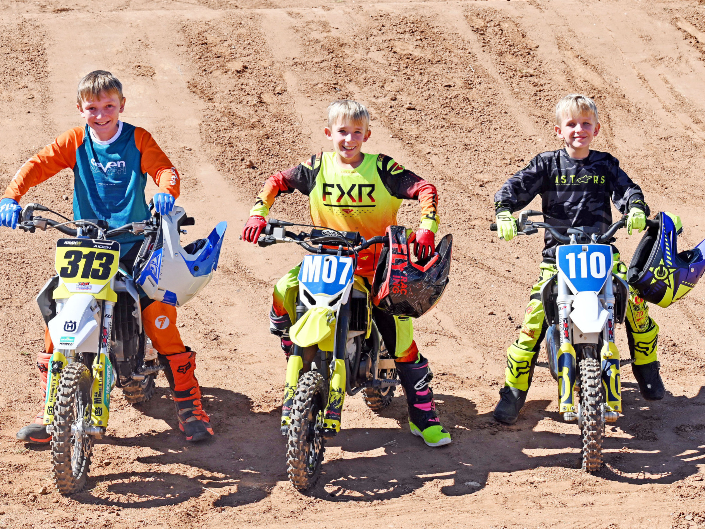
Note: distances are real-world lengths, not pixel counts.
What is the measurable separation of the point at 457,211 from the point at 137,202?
9244mm

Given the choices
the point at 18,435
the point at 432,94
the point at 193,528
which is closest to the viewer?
the point at 193,528

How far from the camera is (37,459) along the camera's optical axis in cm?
1060

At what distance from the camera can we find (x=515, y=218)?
426 inches

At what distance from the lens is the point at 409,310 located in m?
10.2

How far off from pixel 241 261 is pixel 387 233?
7.95 m

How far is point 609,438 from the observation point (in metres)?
11.4

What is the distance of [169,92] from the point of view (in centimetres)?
2323

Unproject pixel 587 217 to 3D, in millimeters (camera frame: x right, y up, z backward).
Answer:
(1611, 319, -11254)

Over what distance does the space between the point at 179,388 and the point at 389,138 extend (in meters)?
11.1

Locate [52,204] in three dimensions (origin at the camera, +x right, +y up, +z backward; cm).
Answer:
(-357, 71, -1949)

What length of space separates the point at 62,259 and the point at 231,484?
5.73 feet

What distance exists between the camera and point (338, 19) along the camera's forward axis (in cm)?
2642

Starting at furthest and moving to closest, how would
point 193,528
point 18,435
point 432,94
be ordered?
point 432,94, point 18,435, point 193,528

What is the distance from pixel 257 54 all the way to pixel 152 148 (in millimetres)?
13862

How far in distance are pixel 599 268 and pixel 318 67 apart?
14.7m

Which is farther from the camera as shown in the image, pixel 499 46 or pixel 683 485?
pixel 499 46

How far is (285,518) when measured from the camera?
930 centimetres

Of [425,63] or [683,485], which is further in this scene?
[425,63]

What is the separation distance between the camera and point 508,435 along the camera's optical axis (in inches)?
456

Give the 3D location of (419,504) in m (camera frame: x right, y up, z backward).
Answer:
(0.39, -1.41, -9.67)

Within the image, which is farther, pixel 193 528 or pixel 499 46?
pixel 499 46

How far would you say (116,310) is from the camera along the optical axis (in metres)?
10.7
